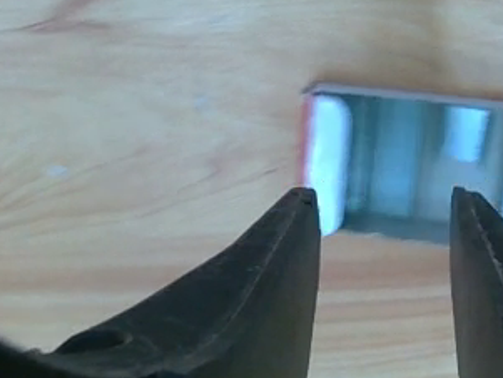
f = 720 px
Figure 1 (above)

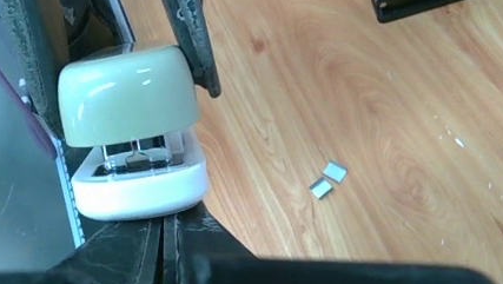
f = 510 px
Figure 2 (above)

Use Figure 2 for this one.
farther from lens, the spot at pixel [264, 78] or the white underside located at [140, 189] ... spot at pixel [264, 78]
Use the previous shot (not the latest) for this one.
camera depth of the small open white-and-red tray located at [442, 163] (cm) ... 18.2
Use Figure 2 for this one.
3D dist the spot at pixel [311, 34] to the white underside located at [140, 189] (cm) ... 42.0
